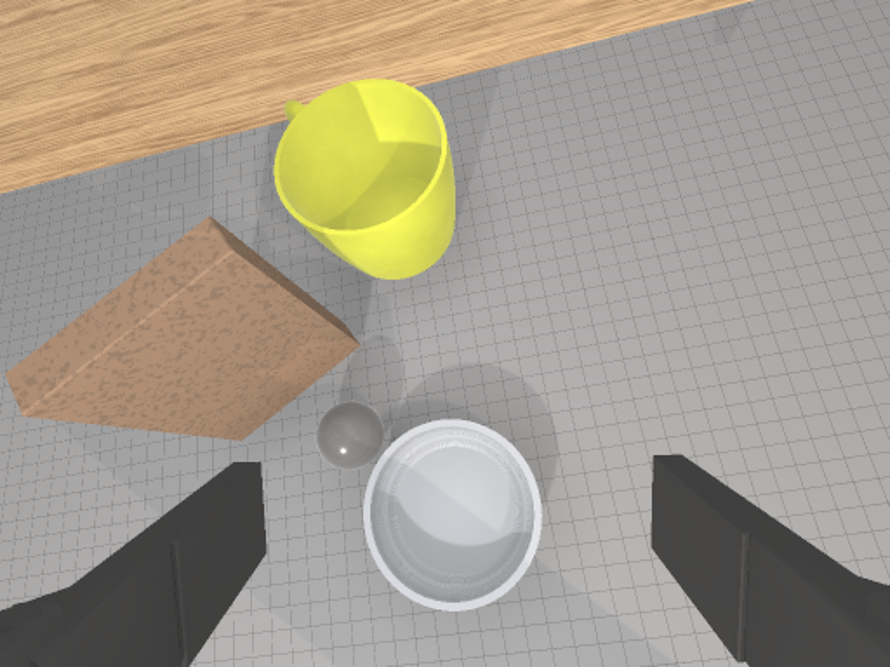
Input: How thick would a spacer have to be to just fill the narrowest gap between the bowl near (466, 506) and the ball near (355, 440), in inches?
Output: 0.2 in
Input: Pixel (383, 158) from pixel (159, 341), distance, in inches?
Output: 7.9 in
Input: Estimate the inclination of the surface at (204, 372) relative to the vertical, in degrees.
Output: 0°
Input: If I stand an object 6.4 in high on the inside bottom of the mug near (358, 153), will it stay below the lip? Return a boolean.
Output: False
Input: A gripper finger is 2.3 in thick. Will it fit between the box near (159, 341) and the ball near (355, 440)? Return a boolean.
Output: False
